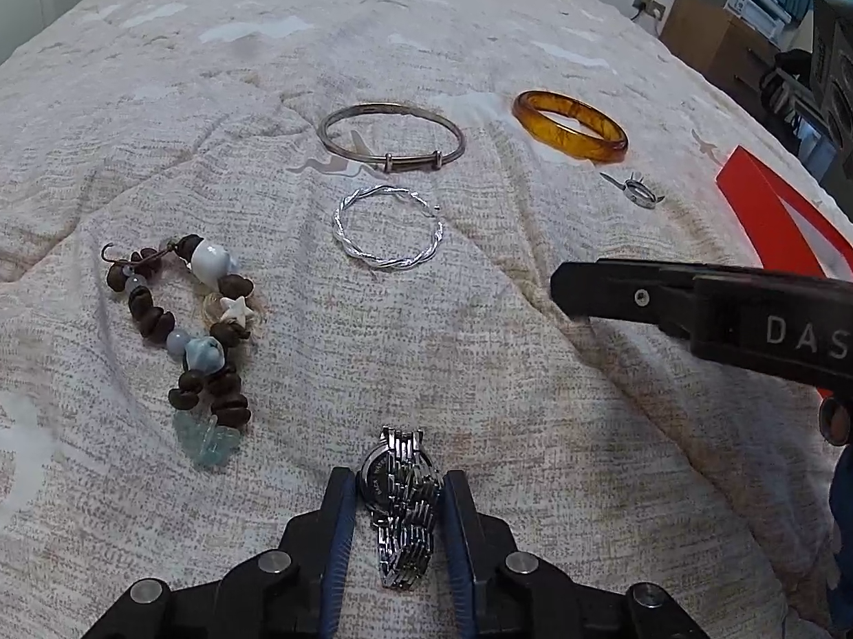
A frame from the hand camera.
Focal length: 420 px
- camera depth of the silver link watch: 4 inches
